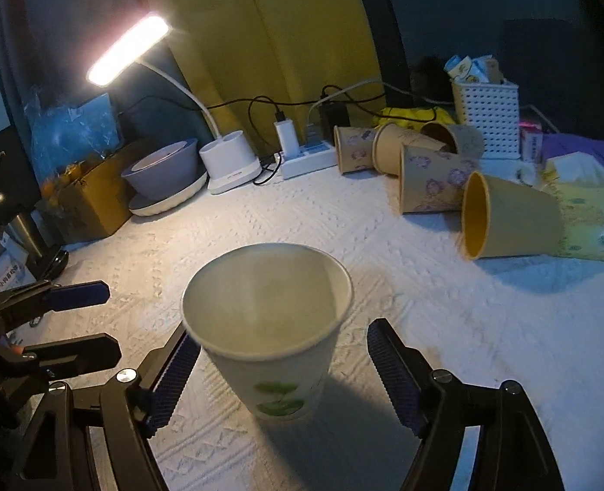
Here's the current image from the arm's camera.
Input: Between the tabletop at (440, 313) and the surface at (275, 321), which is nearer the lens? Answer in a sentence.
Output: That's the surface at (275, 321).
Input: in the picture how much farther away the surface at (388, 207) is than the surface at (482, 219)
Tell me briefly.
Output: Roughly 90 millimeters.
Input: Point to the desk lamp, then give the depth in mm.
Output: (227, 161), 452 millimeters
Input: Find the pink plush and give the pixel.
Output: No pink plush in view, so I can't say.
